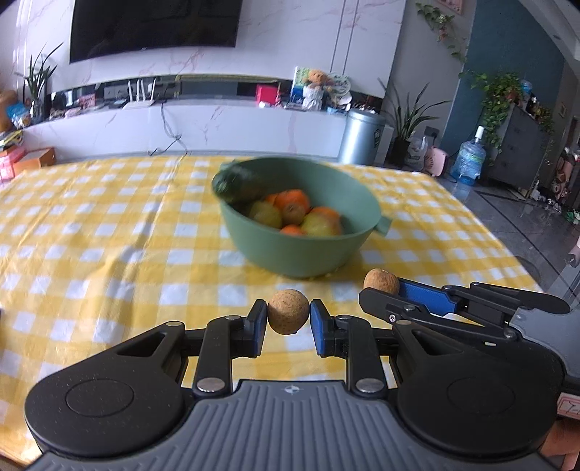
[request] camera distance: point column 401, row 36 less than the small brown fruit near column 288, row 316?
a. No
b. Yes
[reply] a
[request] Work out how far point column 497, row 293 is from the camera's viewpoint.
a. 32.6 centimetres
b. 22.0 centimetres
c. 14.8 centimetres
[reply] c
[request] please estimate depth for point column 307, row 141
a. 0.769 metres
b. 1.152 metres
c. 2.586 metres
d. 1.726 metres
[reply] d
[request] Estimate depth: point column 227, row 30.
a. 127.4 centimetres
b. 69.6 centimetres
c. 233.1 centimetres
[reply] a
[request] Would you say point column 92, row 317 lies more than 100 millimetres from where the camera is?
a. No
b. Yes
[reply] b
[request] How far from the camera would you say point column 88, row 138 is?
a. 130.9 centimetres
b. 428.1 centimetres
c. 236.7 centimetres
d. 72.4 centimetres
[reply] a
